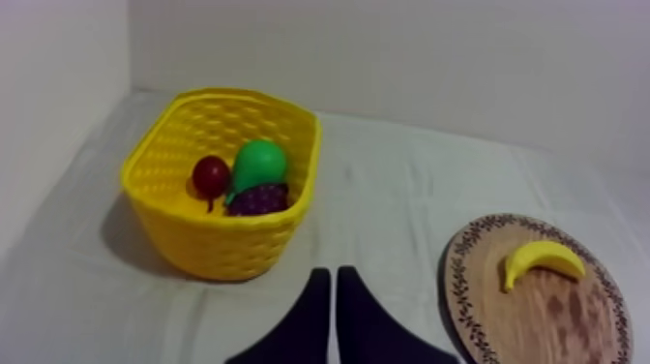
<question>Give the pixel coordinates of a green pear. If something is missing from the image, reply "can't see it".</question>
<answer>(258, 165)</answer>
<question>what depth is the basket at
If something is missing from the image, reply "can't see it".</question>
<answer>30.7 centimeters</answer>
<question>Point to the banana. If something is missing from the image, reply "can't see it".</question>
<answer>(542, 258)</answer>
<question>At what distance from the camera does the small red fruit appear? If something is missing from the image, reply "can't see it".</question>
<answer>42.2 centimeters</answer>
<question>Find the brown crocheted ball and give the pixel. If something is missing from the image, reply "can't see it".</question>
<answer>can't see it</answer>
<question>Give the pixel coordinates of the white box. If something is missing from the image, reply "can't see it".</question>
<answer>can't see it</answer>
